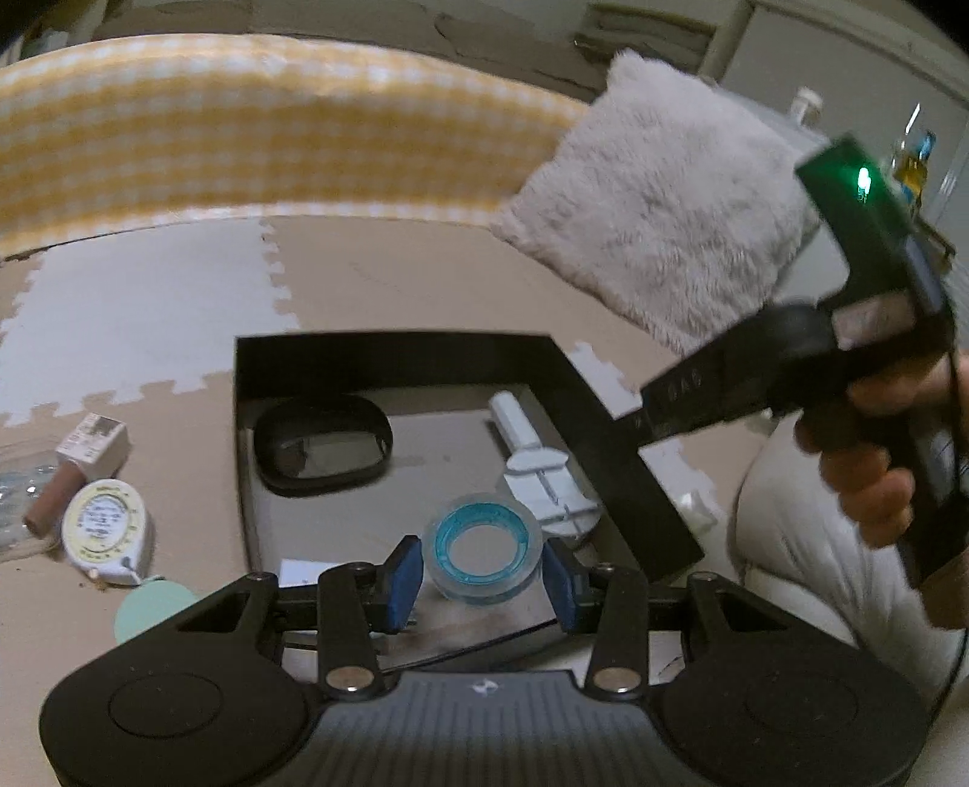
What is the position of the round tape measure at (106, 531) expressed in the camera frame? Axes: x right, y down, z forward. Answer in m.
(-0.181, 0.043, 0.158)
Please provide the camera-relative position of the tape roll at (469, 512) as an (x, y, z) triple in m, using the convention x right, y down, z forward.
(-0.005, 0.024, 0.154)
